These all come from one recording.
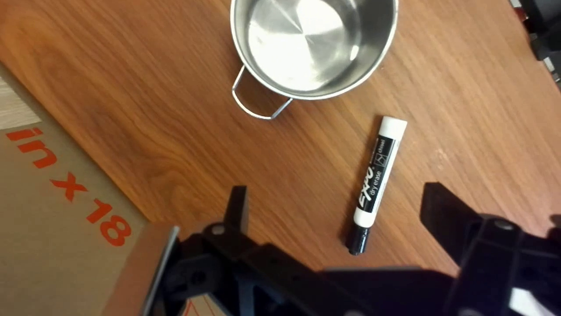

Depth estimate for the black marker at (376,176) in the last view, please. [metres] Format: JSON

{"answer_m": 0.271}

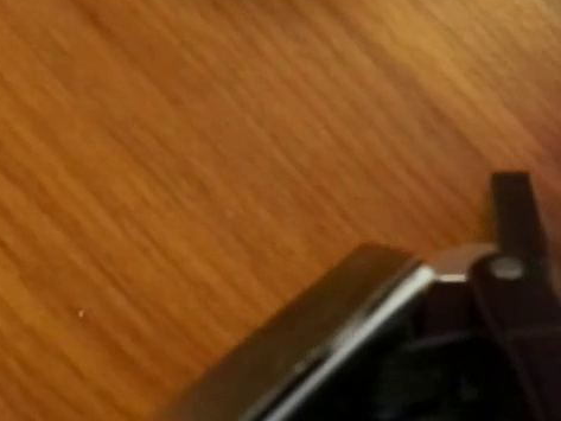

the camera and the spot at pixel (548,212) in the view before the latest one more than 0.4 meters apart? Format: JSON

{"answer": false}

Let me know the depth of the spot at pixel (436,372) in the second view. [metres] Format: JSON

{"answer_m": 0.123}

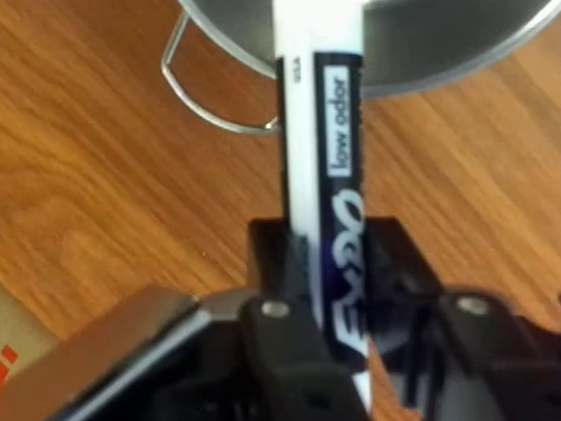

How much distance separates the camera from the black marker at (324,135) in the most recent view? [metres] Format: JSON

{"answer_m": 0.167}

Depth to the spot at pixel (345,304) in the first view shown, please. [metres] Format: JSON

{"answer_m": 0.072}

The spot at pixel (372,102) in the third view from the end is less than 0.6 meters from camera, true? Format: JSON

{"answer": true}

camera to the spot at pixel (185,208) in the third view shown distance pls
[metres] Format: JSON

{"answer_m": 0.286}

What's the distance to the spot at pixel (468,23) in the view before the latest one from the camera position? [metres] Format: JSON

{"answer_m": 0.177}

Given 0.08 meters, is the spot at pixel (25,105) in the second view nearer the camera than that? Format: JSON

{"answer": false}

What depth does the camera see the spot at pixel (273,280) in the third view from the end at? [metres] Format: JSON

{"answer_m": 0.081}

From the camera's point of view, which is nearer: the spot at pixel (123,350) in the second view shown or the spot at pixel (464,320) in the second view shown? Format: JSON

{"answer": "spot at pixel (464,320) in the second view shown"}

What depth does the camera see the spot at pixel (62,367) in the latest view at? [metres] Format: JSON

{"answer_m": 0.112}

